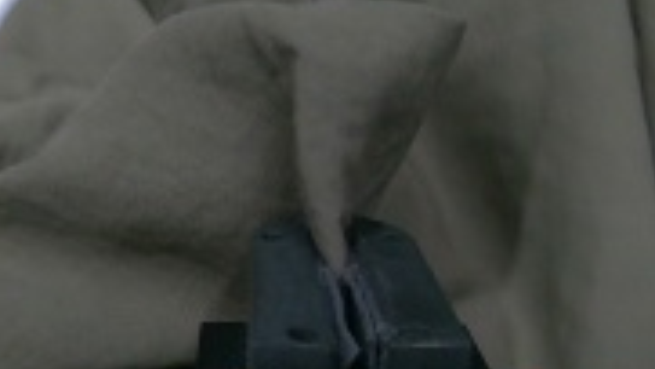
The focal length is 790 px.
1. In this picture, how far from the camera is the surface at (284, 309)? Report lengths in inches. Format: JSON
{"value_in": 3.4}
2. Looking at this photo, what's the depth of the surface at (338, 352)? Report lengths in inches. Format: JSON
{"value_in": 3.2}
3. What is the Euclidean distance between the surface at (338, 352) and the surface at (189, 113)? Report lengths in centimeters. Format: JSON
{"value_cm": 5.1}
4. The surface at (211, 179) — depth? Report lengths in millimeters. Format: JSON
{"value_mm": 116}
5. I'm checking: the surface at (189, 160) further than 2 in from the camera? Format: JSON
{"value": true}
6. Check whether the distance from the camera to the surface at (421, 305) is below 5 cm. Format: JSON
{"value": false}
